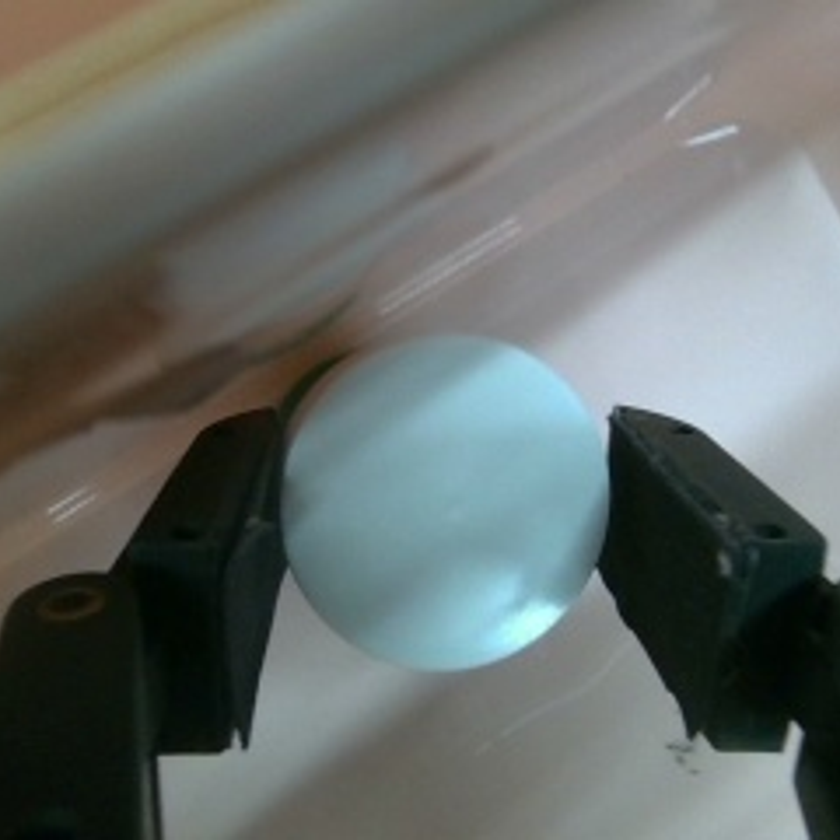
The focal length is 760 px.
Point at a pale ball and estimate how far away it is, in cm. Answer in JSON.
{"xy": [442, 505], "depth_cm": 8.4}
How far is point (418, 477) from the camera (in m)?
0.084
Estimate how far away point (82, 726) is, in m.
0.052
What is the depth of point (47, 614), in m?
0.064
